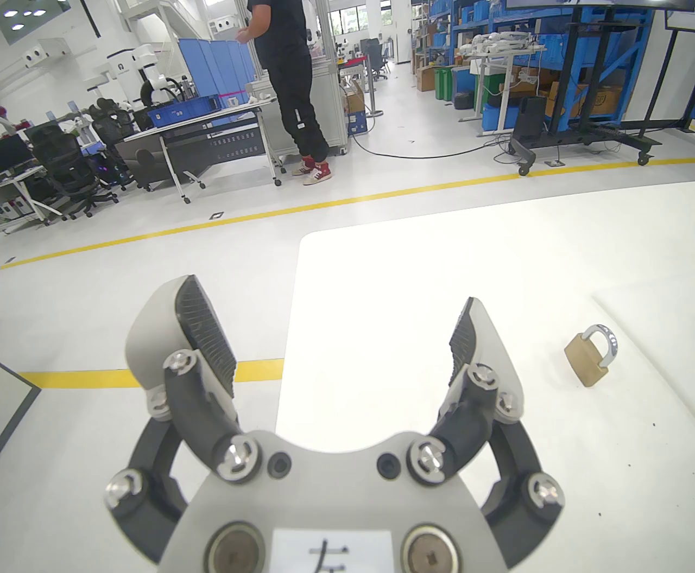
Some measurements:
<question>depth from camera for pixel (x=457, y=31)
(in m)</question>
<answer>approx. 4.19 m</answer>
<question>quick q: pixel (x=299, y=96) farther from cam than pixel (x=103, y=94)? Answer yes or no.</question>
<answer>no</answer>
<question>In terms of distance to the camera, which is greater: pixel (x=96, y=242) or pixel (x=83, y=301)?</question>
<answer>pixel (x=96, y=242)</answer>
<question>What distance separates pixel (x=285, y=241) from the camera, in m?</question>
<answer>approx. 1.89 m</answer>
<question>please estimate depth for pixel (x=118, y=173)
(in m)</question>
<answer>approx. 3.58 m</answer>
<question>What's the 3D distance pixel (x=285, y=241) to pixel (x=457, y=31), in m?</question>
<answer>approx. 5.34 m</answer>
